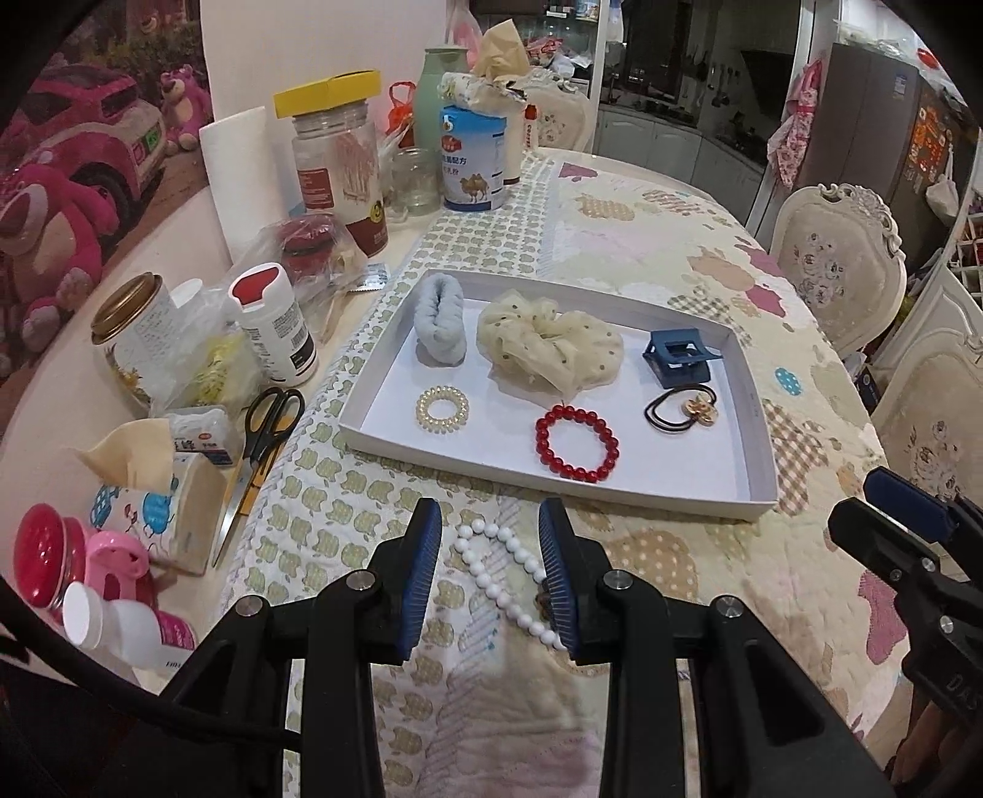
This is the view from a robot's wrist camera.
- If the pale blue scrunchie and the white bottle @ (264, 300) traded places in a tray, with the pale blue scrunchie moving to where the white bottle @ (264, 300) is, which way in the image would the pale blue scrunchie move, right or left?
A) left
B) right
- A
- Which border of the frame, right or left, lies furthest from the white bottle @ (264, 300)?
A) right
B) left
- A
- To retreat from the white tray @ (718, 469), should a gripper at the image's centre head right or left in the picture?
A) right
B) left
- B
- For a person standing where the camera is and facing the same way, which hand, right or left, is nearer to the white tray @ (718, 469)?
A) right
B) left
- A
